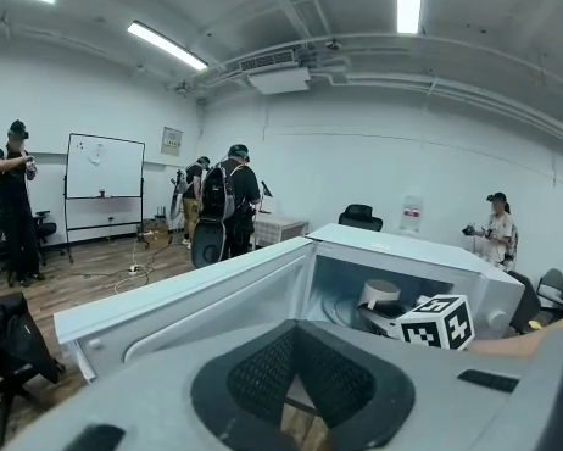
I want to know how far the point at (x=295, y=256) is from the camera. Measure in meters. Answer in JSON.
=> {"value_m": 0.3}
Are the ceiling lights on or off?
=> The ceiling lights are on.
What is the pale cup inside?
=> The pale cup is inside the microwave.
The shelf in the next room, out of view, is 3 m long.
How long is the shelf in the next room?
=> The shelf in the next room is 3 m long.
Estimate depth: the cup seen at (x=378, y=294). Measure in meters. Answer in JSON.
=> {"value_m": 0.3}
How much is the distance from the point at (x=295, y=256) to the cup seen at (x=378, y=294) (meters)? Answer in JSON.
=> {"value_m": 0.2}
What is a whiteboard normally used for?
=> A whiteboard is normally used for writing and drawing with markers.
